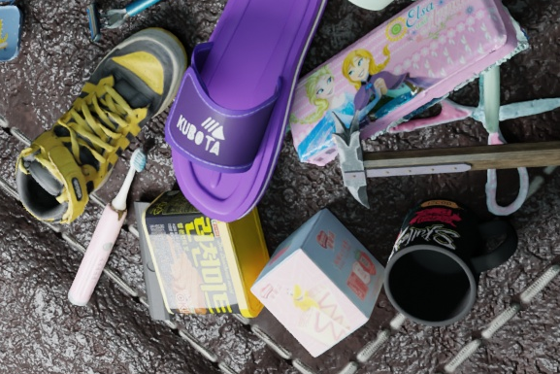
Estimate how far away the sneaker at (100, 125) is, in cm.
91.0
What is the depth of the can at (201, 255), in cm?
93.7
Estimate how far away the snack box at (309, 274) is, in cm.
88.7
